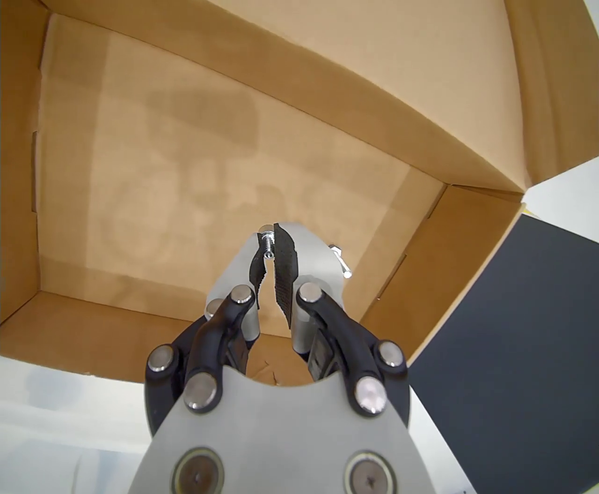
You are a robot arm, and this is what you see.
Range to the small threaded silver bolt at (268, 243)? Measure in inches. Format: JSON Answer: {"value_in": 5.0}
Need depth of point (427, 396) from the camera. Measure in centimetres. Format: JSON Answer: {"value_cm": 78.5}
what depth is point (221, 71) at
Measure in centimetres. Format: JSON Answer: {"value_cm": 13.9}
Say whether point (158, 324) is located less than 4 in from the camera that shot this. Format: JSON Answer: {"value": false}
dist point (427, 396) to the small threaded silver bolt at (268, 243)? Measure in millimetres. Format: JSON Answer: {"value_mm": 1023}
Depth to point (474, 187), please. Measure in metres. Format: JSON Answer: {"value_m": 0.173}
